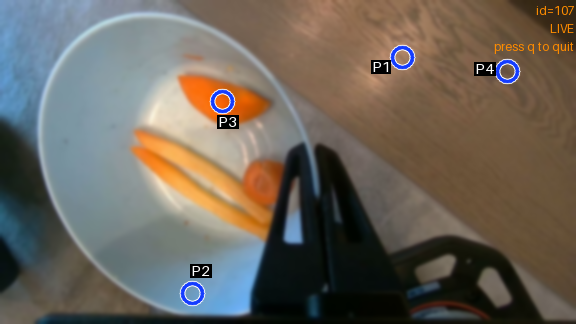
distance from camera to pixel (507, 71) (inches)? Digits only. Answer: 26.0
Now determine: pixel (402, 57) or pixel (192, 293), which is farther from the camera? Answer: pixel (402, 57)
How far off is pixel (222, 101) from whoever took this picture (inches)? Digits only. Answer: 5.4
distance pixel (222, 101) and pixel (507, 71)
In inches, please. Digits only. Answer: 30.4
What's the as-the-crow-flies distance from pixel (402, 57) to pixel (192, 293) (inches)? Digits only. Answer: 27.8
